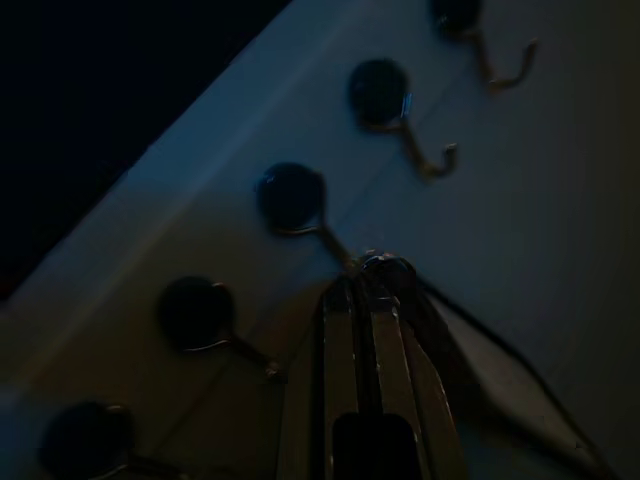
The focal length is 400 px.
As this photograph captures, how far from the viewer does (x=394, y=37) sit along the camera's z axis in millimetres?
126

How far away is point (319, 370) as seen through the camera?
76 millimetres

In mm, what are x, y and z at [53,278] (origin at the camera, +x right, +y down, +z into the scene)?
(-67, 10, 99)

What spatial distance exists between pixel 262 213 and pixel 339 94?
0.044m

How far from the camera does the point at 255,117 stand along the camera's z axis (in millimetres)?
114

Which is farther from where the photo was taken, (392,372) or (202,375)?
(202,375)

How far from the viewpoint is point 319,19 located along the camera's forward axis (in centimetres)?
11.8

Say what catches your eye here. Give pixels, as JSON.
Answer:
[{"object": "key ring", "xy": [386, 268]}]

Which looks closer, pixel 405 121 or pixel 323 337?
pixel 323 337

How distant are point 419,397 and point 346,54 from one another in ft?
0.326

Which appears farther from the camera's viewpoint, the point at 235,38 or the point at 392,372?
the point at 235,38

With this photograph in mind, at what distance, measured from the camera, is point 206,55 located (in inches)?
4.28

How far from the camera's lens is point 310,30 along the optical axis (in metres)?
0.118

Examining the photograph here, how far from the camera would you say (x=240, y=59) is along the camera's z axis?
11.2cm

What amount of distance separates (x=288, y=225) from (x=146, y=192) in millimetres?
40

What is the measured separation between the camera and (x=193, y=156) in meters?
0.109

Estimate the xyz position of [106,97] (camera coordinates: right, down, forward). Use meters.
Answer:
(-0.055, -0.037, 0.102)

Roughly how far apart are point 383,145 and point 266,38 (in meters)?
0.047
